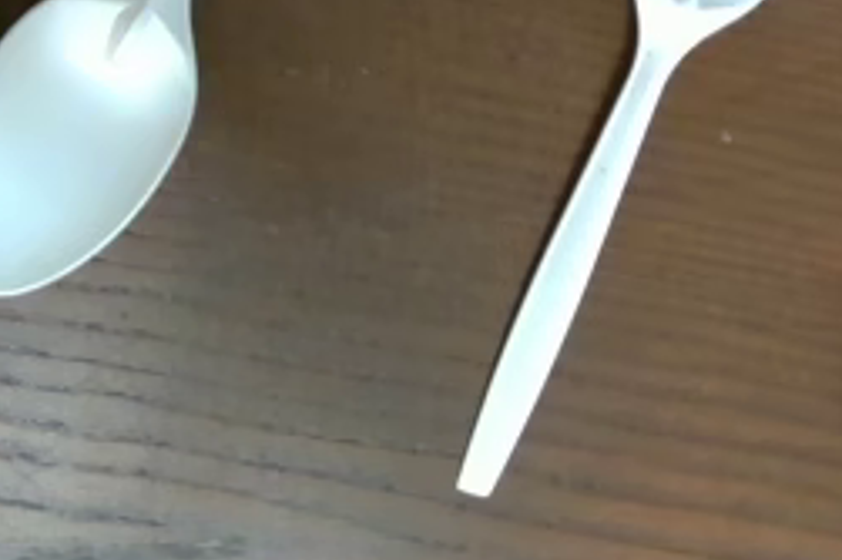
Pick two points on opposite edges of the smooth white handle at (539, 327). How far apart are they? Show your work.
Physical size ≈ 10.2 cm
Edges: (470, 490), (658, 52)
Size in the image = √((658 - 470)² + (490 - 52)²) = 477 px
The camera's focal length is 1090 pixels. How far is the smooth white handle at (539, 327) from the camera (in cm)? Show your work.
Distance from the camera = focal length · physical size / size in the image = 1090 · 10.2 / 477 = 23.3 cm
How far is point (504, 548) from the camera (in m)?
0.240
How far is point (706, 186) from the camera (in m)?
0.237
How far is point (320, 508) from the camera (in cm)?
23.0
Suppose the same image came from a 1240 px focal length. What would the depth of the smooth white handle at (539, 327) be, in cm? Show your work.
Distance from the camera = focal length · physical size / size in the image = 1240 · 10.2 / 477 = 26.5 cm
